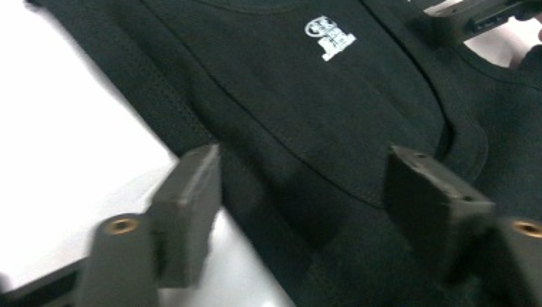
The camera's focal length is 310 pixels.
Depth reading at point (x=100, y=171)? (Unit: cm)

10

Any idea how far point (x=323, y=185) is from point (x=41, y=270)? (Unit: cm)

9

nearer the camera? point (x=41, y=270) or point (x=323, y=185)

point (x=41, y=270)

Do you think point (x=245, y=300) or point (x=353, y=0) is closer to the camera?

point (x=245, y=300)

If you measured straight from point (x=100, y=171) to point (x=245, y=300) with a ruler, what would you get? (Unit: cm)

6

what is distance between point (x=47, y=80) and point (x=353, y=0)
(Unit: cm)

17

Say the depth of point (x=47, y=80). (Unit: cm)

10

